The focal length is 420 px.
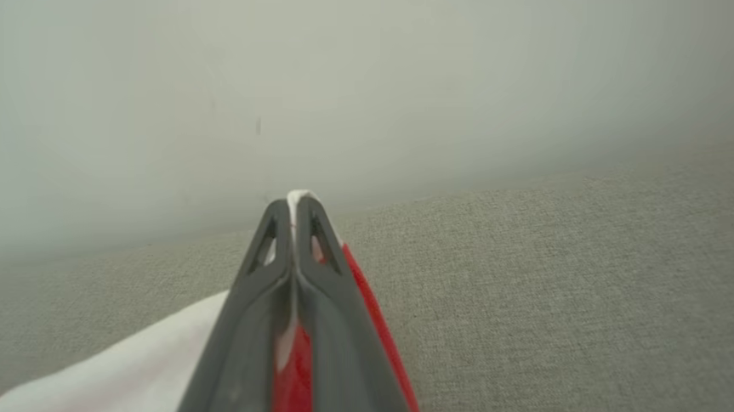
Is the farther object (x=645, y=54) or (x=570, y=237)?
(x=645, y=54)

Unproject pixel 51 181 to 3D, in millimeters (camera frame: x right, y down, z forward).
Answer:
(-347, -25, 415)

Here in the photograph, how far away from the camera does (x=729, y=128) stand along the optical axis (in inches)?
15.35

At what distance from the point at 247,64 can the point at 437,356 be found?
265 millimetres

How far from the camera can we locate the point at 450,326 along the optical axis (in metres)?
0.22

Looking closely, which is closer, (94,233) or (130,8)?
(130,8)

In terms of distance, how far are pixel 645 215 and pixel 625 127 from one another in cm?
15.7

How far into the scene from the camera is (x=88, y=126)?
1.223ft

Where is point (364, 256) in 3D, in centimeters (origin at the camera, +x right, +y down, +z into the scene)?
(-0.3, 3.3, 27.4)

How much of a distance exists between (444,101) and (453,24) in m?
0.07

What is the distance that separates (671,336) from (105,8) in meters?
0.42

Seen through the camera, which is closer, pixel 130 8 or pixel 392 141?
pixel 130 8

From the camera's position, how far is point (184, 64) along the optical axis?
1.099 ft

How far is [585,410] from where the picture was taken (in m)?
0.18

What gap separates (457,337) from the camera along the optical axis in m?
0.22

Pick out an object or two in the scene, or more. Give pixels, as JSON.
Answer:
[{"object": "garment", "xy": [105, 407]}]

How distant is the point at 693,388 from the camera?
0.18 m

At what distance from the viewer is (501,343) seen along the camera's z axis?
0.696ft
